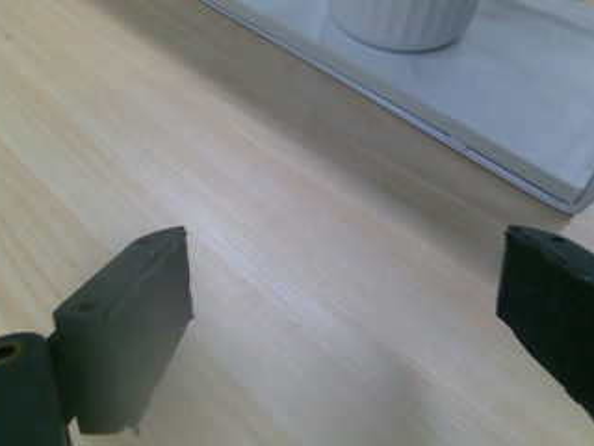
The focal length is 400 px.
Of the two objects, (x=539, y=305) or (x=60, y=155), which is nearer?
(x=539, y=305)

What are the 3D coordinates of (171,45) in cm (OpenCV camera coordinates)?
(-7.4, -10.5, 23.9)

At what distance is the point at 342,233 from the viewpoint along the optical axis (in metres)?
0.168

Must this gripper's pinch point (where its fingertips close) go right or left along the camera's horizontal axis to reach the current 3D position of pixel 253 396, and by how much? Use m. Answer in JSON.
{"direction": "left", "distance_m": 0.027}

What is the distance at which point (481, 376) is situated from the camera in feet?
0.448

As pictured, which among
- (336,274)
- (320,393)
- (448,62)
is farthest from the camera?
(448,62)

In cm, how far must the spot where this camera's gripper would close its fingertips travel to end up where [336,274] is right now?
4.8

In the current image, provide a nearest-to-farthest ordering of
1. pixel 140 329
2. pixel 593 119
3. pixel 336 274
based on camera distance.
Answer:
pixel 140 329
pixel 336 274
pixel 593 119

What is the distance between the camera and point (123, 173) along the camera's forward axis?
0.608ft

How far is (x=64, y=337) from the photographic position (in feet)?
0.209

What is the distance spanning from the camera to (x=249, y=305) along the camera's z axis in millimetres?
151

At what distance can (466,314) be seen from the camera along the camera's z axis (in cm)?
14.9

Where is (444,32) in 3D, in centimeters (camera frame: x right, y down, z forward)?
(7.5, -9.7, 20.2)

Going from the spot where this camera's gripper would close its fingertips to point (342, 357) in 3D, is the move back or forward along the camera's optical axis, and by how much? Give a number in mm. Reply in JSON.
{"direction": "forward", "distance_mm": 28}

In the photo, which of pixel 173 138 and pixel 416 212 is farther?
pixel 173 138

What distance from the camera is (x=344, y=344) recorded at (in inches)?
5.62

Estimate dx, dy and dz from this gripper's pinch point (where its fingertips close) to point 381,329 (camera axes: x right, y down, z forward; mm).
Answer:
(18, 32, 34)

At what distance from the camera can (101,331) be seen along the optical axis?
0.209ft

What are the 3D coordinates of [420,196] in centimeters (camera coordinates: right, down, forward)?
(5.5, -1.2, 17.9)

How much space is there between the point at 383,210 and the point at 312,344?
66 millimetres

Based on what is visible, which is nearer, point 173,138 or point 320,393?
point 320,393

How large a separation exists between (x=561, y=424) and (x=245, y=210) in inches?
5.40

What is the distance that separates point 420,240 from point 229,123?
0.109 m

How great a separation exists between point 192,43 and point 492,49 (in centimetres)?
17.1

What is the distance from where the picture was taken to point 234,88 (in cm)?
21.9

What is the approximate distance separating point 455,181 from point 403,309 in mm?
70
